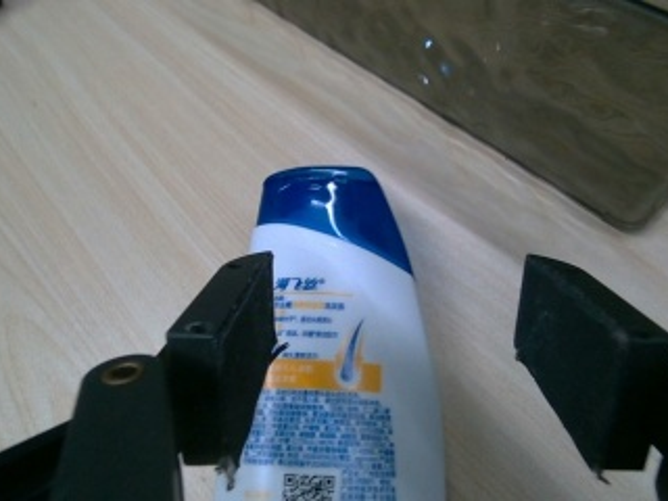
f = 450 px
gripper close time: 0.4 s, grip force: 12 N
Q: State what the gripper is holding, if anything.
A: Nothing
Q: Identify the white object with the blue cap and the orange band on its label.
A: It is a shampoo bottle.
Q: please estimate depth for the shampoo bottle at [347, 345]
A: 120 millimetres
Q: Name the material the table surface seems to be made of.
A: Light wood or wood laminate
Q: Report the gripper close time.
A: The gripper close time is 0.4 s.
